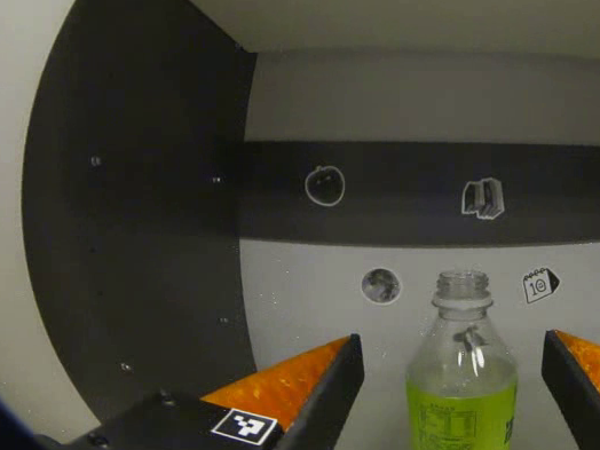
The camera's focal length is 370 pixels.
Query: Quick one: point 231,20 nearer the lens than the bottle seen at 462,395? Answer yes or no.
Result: no
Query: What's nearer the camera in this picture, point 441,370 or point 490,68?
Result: point 441,370
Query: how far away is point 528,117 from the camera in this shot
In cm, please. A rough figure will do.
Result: 30 centimeters
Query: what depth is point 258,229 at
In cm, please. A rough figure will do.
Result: 39 centimeters
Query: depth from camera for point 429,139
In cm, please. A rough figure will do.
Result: 33 centimeters
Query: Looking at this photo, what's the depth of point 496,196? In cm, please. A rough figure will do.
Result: 32 centimeters
